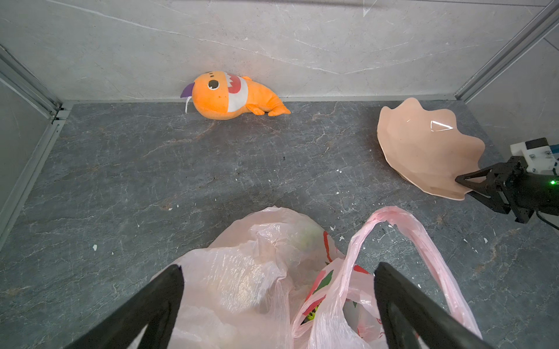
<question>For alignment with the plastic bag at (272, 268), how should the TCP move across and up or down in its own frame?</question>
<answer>left: 8 mm; down: 128 mm</answer>
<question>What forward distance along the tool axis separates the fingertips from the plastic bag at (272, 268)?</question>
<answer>103 mm</answer>
